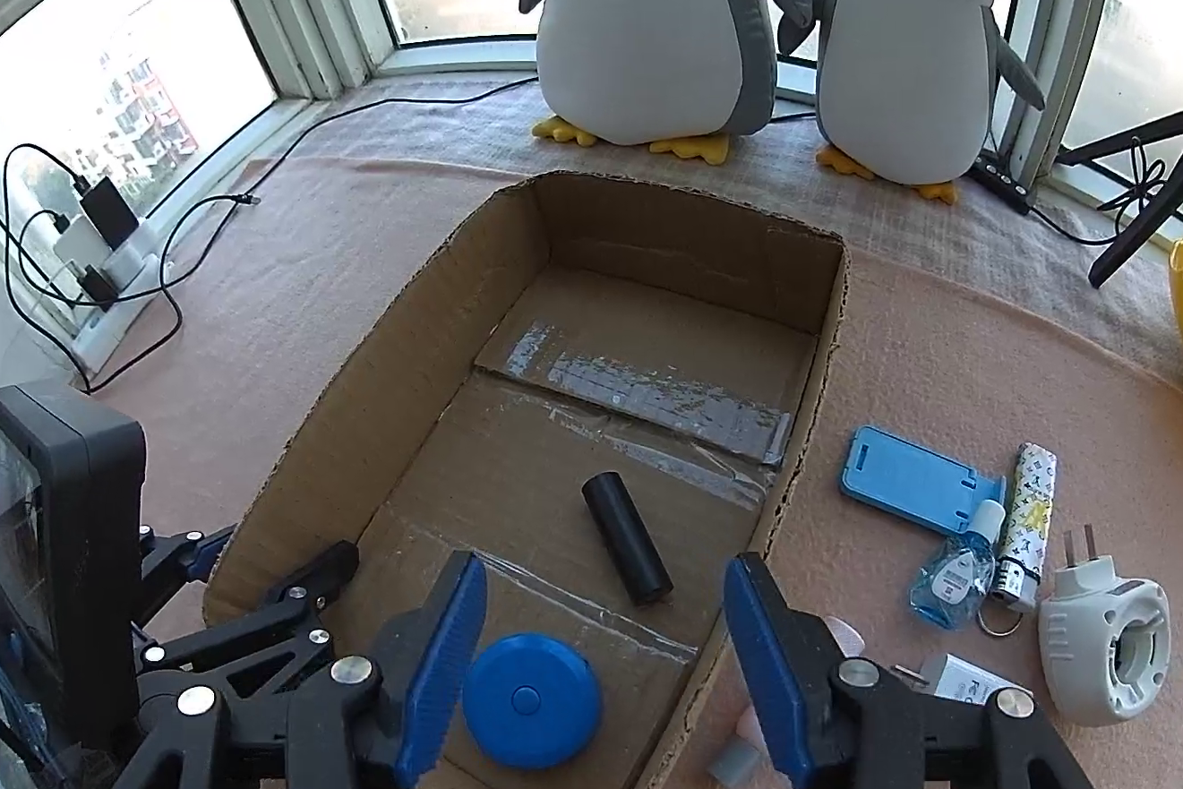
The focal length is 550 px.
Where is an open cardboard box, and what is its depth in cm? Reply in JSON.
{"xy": [333, 445], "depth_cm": 20.8}
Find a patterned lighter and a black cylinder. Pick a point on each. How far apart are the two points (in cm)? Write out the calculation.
Patterned lighter: at (1027, 517), depth: about 18.6 cm
Black cylinder: at (626, 539), depth: about 20.4 cm
Difference in the image plane: about 17.6 cm
Depth difference = 20.4 - 18.6 = 1.8 cm
Total distance = sqrt(difference in the image plane^2 + depth difference^2) = sqrt(17.6^2 + 1.8^2) = 17.7 cm
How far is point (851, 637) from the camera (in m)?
0.172
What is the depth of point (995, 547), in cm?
18.7
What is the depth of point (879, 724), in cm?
6.2
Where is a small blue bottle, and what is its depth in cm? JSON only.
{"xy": [955, 579], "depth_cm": 17.5}
